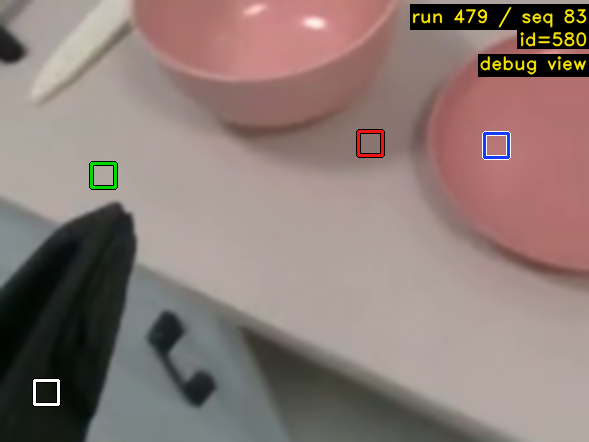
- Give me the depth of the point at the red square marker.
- ~492 millimetres
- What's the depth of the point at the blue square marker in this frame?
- ~475 millimetres
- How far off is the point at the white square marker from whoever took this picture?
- ~98 millimetres
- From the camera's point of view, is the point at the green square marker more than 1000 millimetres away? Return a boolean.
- false
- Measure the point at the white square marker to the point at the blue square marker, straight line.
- ~405 millimetres
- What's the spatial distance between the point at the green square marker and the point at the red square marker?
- ~152 millimetres
